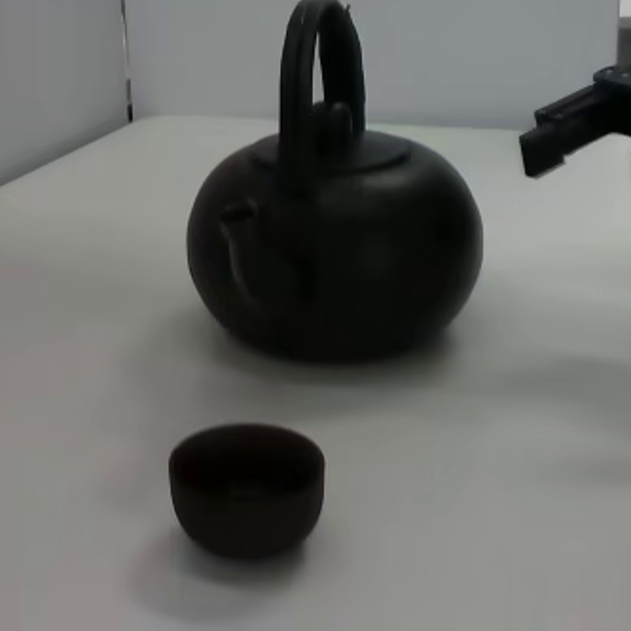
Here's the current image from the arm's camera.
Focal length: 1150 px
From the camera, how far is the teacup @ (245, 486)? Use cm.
Estimated at 39.2 centimetres.
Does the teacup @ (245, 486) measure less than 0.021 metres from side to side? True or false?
false
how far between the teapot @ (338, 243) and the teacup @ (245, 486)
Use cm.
They're about 11.9 centimetres apart.
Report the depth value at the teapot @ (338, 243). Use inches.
18.5 inches.
